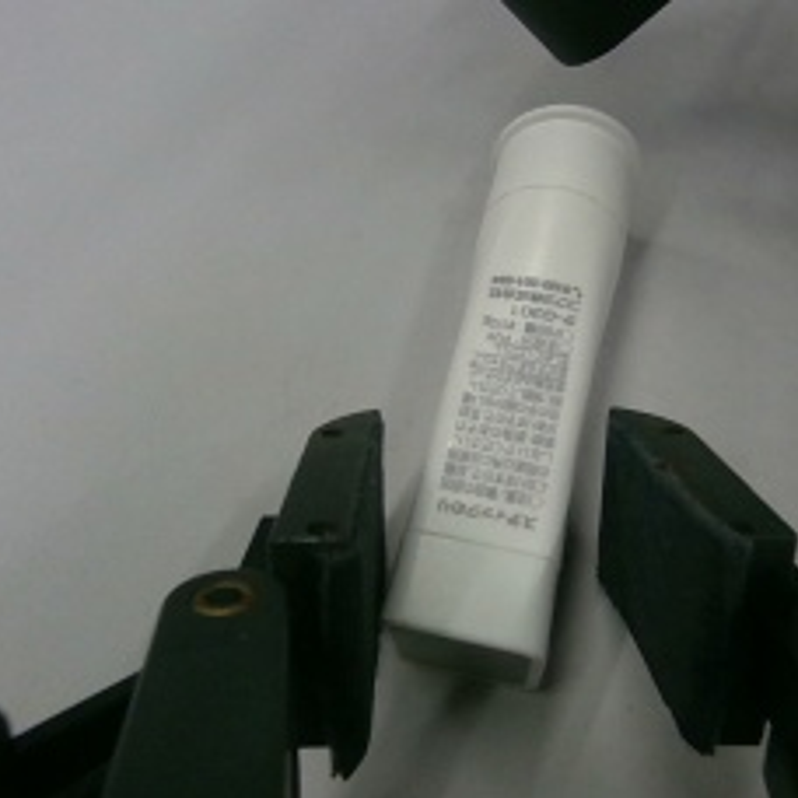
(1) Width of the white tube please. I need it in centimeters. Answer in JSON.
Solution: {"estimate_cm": 1.9}
